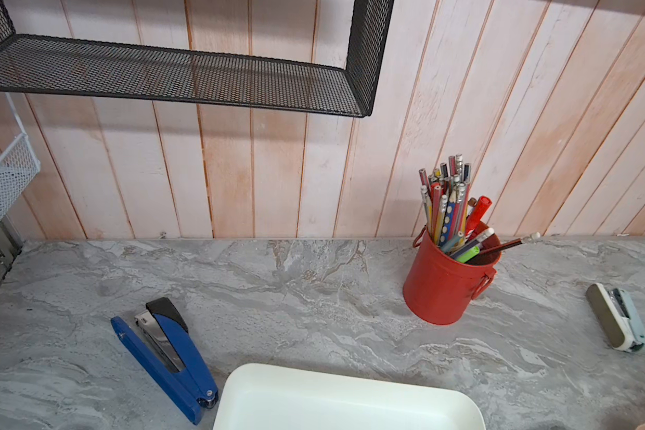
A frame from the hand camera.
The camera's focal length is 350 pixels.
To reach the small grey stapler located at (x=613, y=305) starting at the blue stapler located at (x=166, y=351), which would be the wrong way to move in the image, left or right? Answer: Left.
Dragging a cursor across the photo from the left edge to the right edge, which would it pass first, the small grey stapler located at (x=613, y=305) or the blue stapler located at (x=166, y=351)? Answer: The blue stapler.
